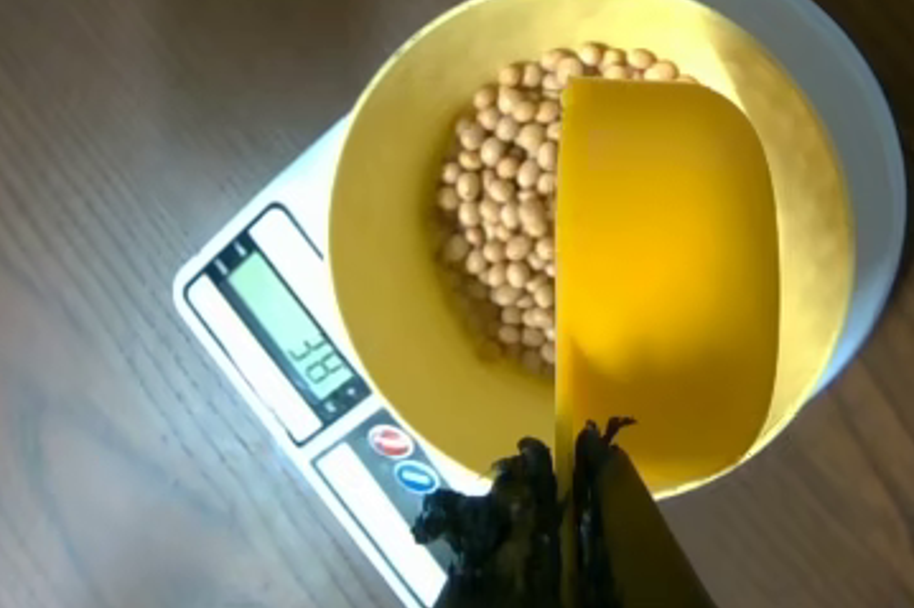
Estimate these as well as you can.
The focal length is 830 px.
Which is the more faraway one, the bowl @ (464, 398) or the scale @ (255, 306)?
The scale sits farther back.
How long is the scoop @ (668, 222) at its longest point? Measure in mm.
It comes to about 62 millimeters.
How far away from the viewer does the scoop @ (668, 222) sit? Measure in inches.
Roughly 4.7 inches.
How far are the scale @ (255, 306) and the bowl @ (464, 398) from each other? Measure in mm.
Best guess: 98 millimeters.
